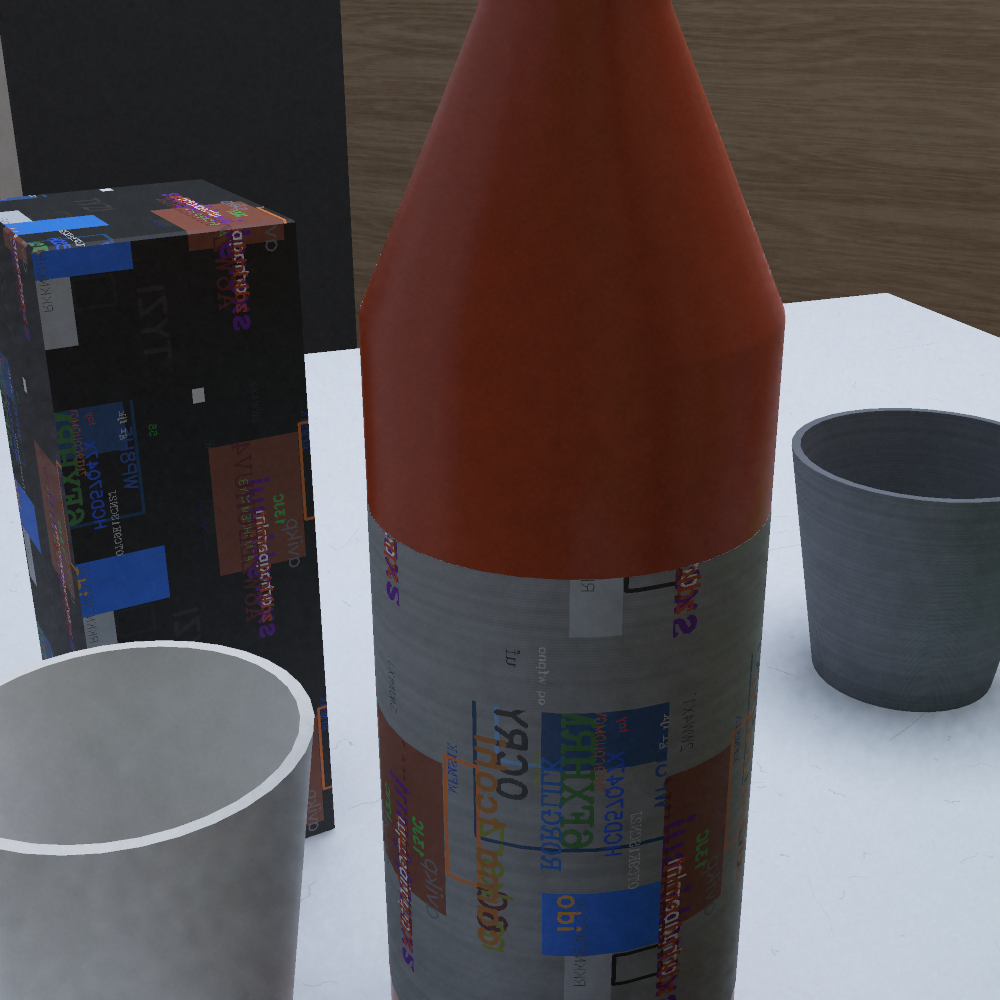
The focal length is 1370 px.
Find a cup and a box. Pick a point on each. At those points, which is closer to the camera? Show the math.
Cup: pixel (901, 554), depth ≈ 44.0 cm
Box: pixel (164, 428), depth ≈ 34.1 cm
Comparison: 34.1 < 44.0
Closer: box
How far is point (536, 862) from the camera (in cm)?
24.8
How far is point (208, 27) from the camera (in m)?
1.470
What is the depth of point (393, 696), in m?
0.256
